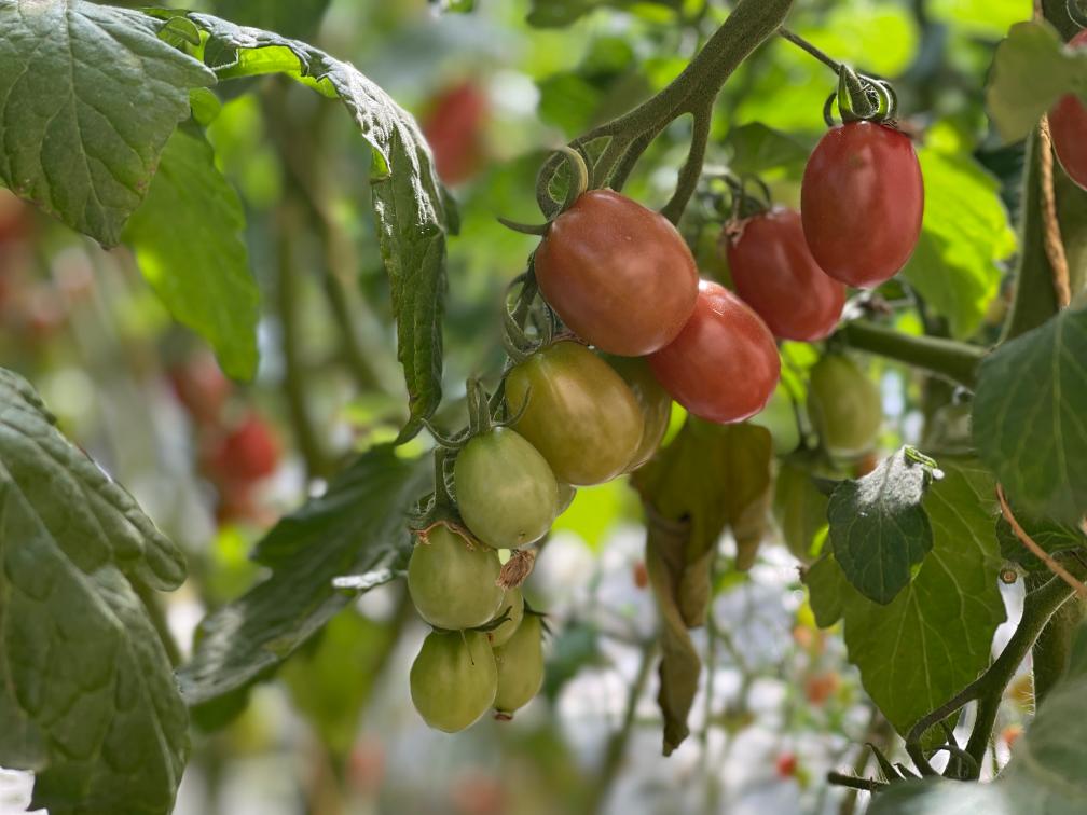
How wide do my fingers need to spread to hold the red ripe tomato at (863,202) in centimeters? About 3.1 centimeters.
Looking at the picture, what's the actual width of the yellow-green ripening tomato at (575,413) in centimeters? About 2.7 centimeters.
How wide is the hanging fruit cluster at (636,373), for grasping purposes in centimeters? About 10.0 centimeters.
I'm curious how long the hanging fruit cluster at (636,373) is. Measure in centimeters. About 18.8 centimeters.
